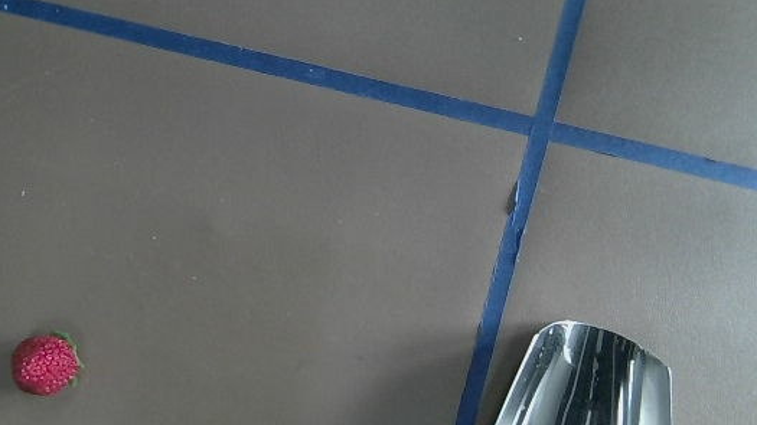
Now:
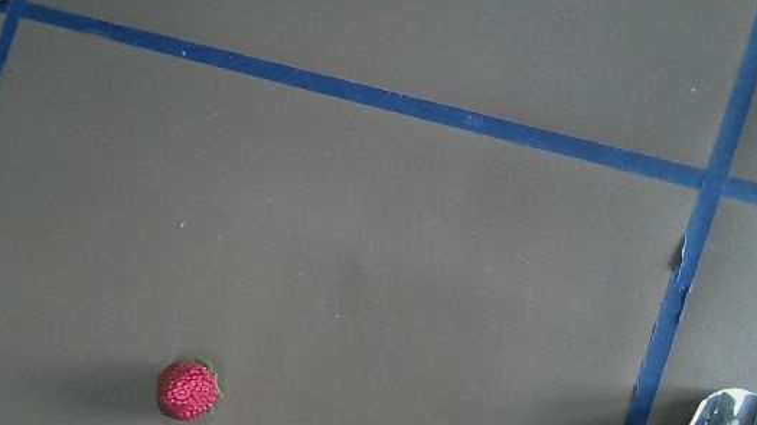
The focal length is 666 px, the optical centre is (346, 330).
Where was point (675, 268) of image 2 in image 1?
[510, 212]
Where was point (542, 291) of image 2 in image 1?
[391, 241]
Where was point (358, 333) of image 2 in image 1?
[217, 293]
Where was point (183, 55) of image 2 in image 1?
[5, 9]
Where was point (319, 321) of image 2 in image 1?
[177, 284]
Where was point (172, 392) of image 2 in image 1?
[26, 369]
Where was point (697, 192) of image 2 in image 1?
[527, 138]
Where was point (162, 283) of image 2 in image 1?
[7, 254]
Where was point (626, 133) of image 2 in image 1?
[460, 82]
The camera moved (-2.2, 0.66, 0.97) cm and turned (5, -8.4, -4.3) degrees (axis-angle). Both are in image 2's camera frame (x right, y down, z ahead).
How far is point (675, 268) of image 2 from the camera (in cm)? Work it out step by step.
In image 1: (510, 212)
Lens distortion: small
With the camera's turn undone = (510, 212) rotated by (-5, 8.4, 4.3) degrees = (622, 284)
Parallax in x = 622 - 675 = -53 px
Pixels from centre = 622 - 346 = 276 px
Depth = (focal length · move right - pixels from centre · move ahead) / parallax = (666 · (-2.2) - 276 · 0.97) / (-53) = (-1465.2 - 267.72) / (-53) = -1732.92 / (-53) = 32.7 cm
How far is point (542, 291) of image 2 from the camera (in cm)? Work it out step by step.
In image 1: (391, 241)
Lens distortion: small
With the camera's turn undone = (391, 241) rotated by (-5, 8.4, 4.3) degrees = (495, 306)
Parallax in x = 495 - 542 = -47 px
Pixels from centre = 495 - 346 = 149 px
Depth = (focal length · move right - pixels from centre · move ahead) / parallax = (666 · (-2.2) - 149 · 0.97) / (-47) = (-1465.2 - 144.53) / (-47) = -1609.73 / (-47) = 34.2 cm
